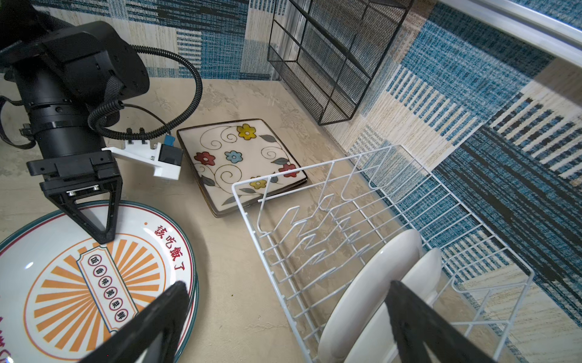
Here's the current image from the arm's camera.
* **viewer distance to the point at x=263, y=133 (mm):** 518
* **farther of the point at x=116, y=251 and the point at x=207, y=212:** point at x=207, y=212
* **lens-to-point at x=465, y=160 distance (mm):** 424
* **the point at x=291, y=17 or the point at x=148, y=228 nearer camera:** point at x=148, y=228
* **the point at x=378, y=278 depth (from camera) (mm):** 210
* **distance from the point at x=207, y=212 to the point at x=116, y=251 (mm):** 138
